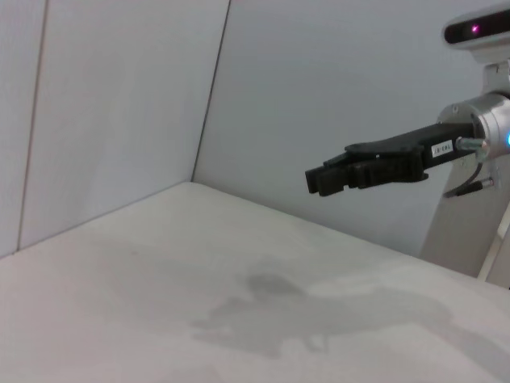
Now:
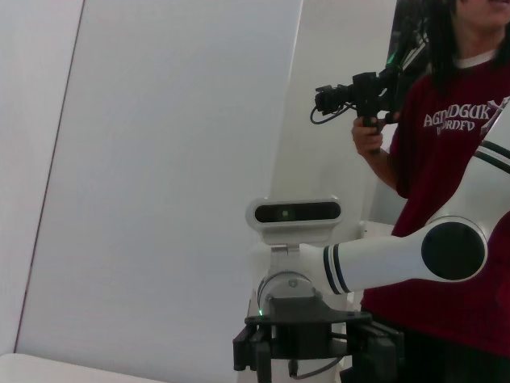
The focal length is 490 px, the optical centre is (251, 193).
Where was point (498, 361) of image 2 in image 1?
out of view
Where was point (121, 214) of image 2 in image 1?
[310, 36]
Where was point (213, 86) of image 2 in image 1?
out of view
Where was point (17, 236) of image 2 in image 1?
[197, 51]
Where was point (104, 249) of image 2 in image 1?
[287, 77]
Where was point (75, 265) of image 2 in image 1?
[253, 93]
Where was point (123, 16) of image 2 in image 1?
out of view
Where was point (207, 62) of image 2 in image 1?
out of view
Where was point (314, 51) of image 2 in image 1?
out of view
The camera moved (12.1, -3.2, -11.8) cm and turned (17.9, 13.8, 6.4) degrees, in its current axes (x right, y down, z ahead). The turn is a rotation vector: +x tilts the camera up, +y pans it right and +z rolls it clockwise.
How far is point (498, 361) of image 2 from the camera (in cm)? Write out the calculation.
Match in image 1: out of view, so can't triangulate
Depth ≈ 92.5 cm
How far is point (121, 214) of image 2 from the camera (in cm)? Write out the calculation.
Match in image 1: (310, 36)
Lens distortion: small
Corrected for the turn = (310, 36) rotated by (-17.9, -13.8, -6.4) degrees = (182, 196)
Shift in x = 182 - 121 = 61 px
Pixels from centre = 182 - 251 = -69 px
Depth = (focal length × move right - pixels from centre × move ahead) / shift = (490 × 12.1 - (-69) × (-11.8)) / 61 = (5929 - 814.2) / 61 = 5114.8 / 61 = 83.8 cm
